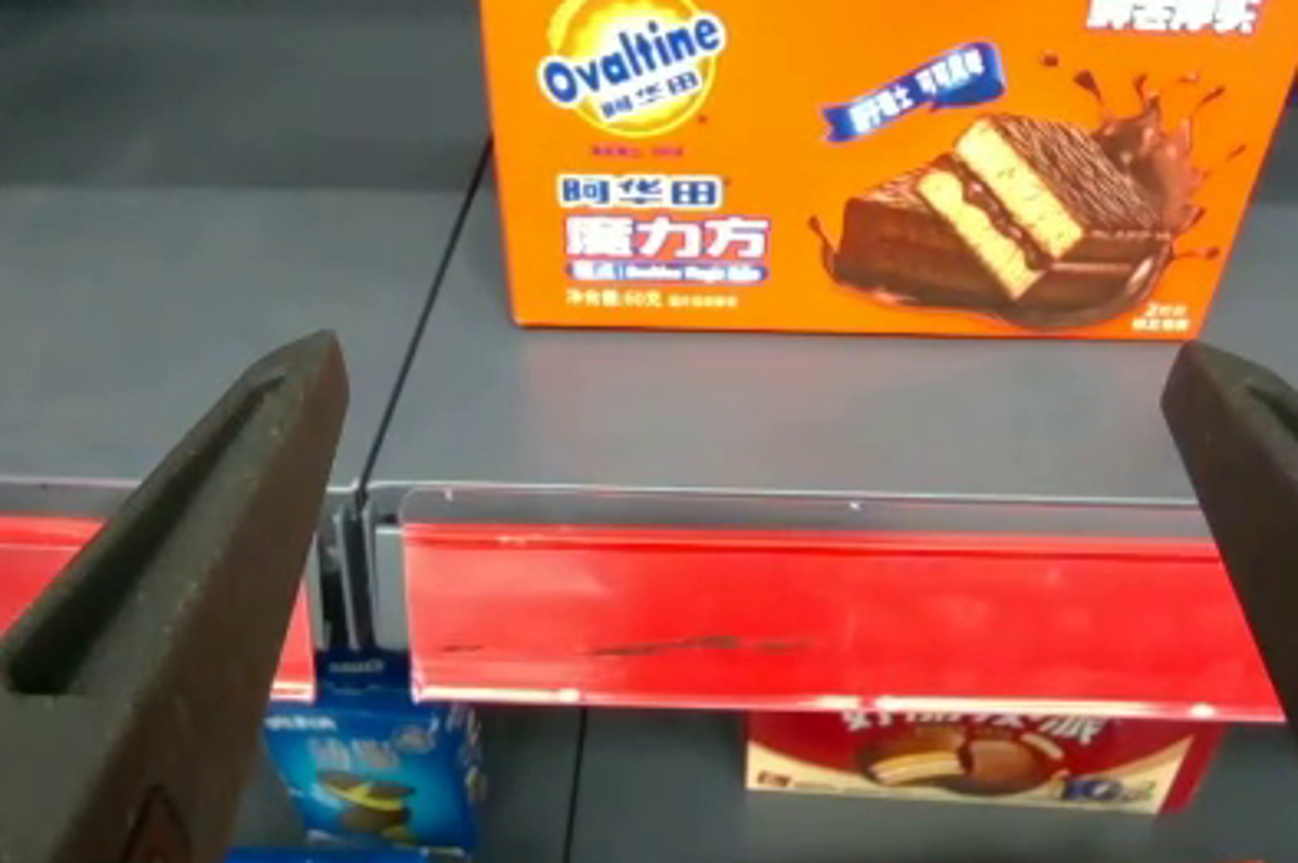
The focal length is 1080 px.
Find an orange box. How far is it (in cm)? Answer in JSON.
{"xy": [884, 97], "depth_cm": 23.8}
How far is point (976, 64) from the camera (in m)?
0.233
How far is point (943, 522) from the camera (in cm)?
23.2
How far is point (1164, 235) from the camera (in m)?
0.256
